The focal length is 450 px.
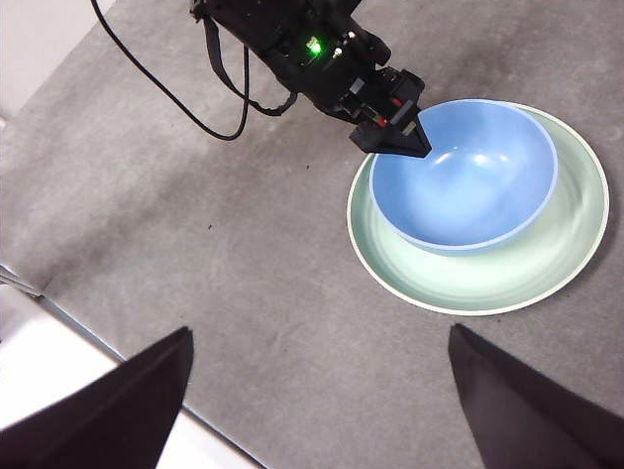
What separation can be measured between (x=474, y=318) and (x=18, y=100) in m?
1.397

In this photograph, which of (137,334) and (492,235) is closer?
(492,235)

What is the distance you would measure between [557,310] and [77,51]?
0.805m

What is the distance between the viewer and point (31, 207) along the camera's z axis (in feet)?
1.975

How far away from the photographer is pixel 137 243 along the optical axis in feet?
1.646

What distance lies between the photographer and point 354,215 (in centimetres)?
39.4

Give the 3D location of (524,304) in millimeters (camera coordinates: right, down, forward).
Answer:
(146, 48, 306)

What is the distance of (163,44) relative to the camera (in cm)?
67.5

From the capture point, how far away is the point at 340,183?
441mm

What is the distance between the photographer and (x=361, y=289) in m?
0.383

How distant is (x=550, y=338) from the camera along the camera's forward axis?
1.029ft

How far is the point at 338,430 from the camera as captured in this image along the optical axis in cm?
33.6

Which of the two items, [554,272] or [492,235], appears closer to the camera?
[554,272]

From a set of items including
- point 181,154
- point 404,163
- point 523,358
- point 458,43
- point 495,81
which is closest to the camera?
point 523,358

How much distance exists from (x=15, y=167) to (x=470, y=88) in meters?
0.631

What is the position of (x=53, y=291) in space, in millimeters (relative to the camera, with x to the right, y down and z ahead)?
(-291, 64, 513)

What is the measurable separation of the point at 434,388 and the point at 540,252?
0.131 m

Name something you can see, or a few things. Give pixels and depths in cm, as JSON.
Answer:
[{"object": "plate", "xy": [491, 279], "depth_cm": 34.2}, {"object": "bowl", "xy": [462, 175], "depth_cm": 39.6}]
